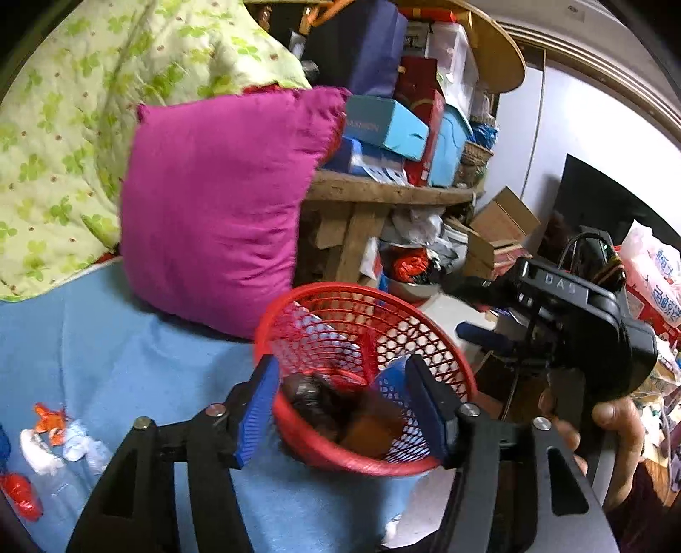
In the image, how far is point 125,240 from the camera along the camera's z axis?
12.14 inches

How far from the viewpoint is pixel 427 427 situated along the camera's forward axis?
86mm

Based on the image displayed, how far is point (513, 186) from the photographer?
5.760ft

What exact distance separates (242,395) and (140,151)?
40.2cm

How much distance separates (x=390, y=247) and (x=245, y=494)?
114.9 centimetres

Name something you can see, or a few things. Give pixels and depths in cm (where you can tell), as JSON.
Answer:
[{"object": "magenta pillow", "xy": [217, 204], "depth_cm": 26.1}, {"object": "green-patterned quilt", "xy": [68, 127]}, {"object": "red mesh basket", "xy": [384, 340]}, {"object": "blue sheet", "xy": [118, 362]}]

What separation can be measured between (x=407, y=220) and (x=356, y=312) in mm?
888

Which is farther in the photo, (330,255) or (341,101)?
(330,255)

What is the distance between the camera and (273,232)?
0.29m

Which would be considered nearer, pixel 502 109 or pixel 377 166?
pixel 377 166

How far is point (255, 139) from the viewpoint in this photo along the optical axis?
24.0cm

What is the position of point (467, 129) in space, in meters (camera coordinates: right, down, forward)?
(0.546, -0.697, 0.856)

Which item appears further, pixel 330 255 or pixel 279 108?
pixel 330 255

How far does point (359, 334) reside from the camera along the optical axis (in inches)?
13.82

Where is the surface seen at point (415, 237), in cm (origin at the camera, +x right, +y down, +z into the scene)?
(34.2, -24.9, 113.6)

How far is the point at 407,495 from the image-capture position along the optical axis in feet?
0.93

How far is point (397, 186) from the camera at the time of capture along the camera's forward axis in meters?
0.55

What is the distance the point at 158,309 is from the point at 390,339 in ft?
1.28
